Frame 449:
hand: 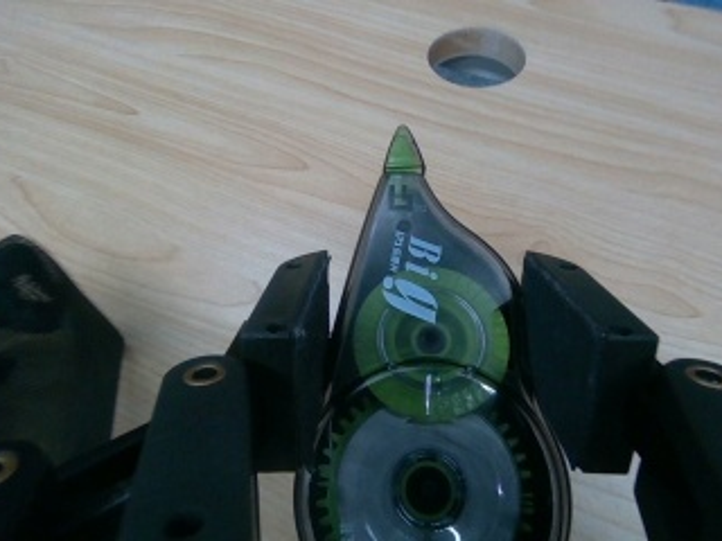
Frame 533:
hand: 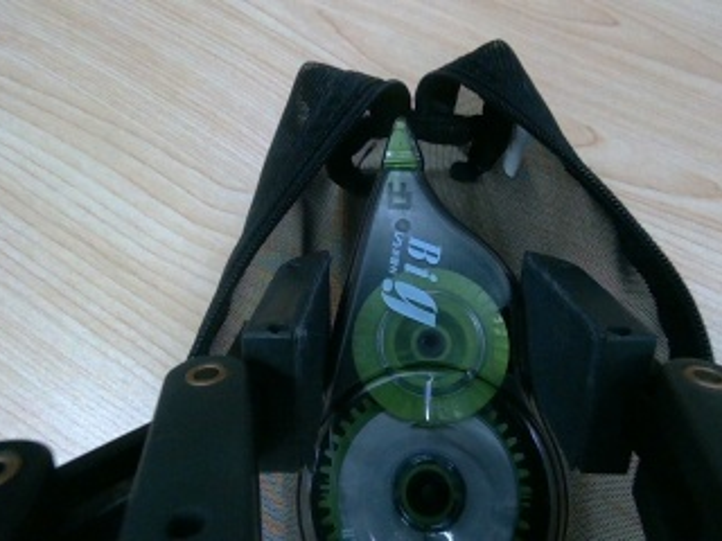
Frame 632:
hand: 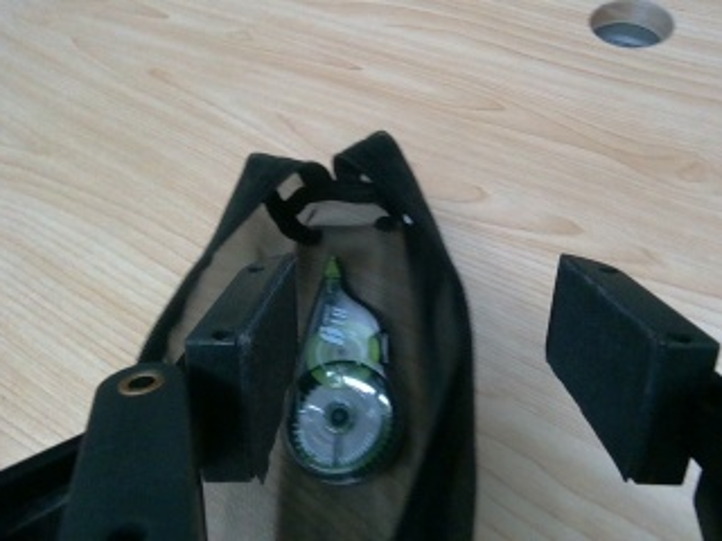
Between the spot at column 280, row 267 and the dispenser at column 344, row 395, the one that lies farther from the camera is the dispenser at column 344, row 395.
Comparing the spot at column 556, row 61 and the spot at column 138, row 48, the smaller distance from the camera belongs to the spot at column 556, row 61.
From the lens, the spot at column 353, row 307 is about two hundred eighteen millimetres away.
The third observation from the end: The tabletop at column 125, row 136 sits two hundred thirty-nine millimetres from the camera.
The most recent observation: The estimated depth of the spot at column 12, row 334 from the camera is two hundred fifty-six millimetres.
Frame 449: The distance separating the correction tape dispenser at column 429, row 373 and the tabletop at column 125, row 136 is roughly two hundred eighteen millimetres.
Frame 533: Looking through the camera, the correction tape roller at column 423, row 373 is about eighty millimetres away.
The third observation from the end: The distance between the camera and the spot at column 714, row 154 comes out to two hundred five millimetres.
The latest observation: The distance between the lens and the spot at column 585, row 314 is eighty-nine millimetres.
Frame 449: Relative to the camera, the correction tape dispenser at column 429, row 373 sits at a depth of eighty millimetres.
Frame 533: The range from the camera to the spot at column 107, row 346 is one hundred eighty millimetres.
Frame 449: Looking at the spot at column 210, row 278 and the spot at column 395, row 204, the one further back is the spot at column 210, row 278.
